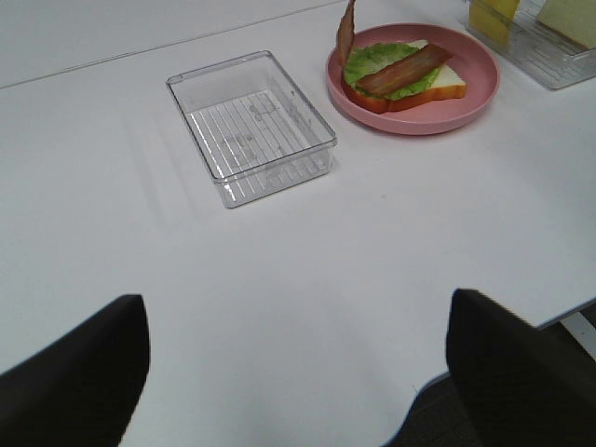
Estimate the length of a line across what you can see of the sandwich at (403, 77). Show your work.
True size ≈ 14.9 cm
Opposite edges: (337, 42), (443, 99)
Size in pixels = √((443 − 337)² + (99 − 42)²) = 120 px
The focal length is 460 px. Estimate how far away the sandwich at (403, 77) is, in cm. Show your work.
Depth = focal length × true size ÷ size in pixels = 460 × 14.9 ÷ 120 = 57.1 cm
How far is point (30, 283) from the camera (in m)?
0.422
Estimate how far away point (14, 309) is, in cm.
40.6
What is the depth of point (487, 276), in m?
0.409
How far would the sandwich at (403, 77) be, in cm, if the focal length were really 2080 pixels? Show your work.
Depth = focal length × true size ÷ size in pixels = 2080 × 14.9 ÷ 120 = 258.3 cm
